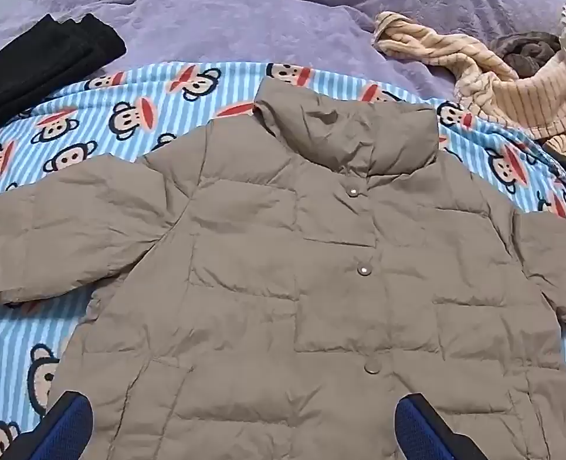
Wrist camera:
Could you estimate how far the folded black garment located at (3, 89) is from the camera?
0.444 meters
How much distance separates the camera from the tan puffer jacket located at (295, 330)?
0.307 meters
How far from the camera would you say point (129, 94) is?
0.490 meters
Estimate depth: point (193, 332).
0.292 meters
I'd like to know the distance between point (55, 227) and the folded black garment located at (3, 89).
0.353 meters
How far away from the viewer does point (514, 186) sit?
0.486 meters
So how far away from us is point (328, 224) in this picture?
0.387 meters
how far away is point (55, 227) from the camera in this shot
0.328 meters
